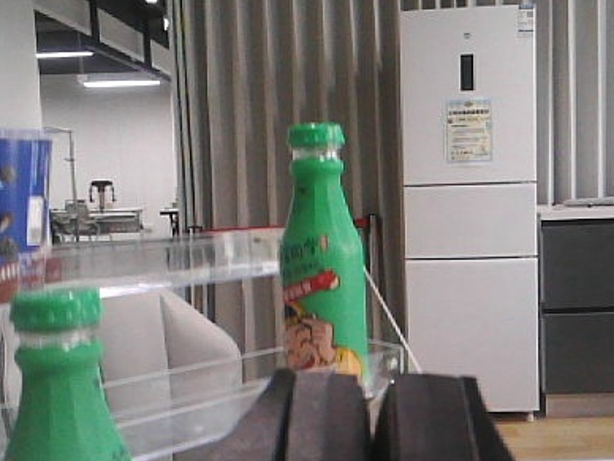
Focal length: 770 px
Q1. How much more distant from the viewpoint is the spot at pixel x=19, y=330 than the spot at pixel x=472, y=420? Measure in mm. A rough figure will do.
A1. 297 mm.

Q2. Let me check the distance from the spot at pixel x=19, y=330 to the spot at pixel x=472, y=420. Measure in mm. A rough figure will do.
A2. 339 mm.

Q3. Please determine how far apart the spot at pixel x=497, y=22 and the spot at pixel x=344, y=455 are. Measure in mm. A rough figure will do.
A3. 3572 mm.

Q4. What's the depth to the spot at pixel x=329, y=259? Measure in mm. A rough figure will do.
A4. 567 mm.

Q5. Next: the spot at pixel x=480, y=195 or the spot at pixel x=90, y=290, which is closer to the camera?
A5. The spot at pixel x=90, y=290.

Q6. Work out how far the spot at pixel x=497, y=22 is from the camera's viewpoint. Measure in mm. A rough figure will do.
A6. 3430 mm.

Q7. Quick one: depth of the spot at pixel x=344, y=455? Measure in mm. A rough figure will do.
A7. 93 mm.

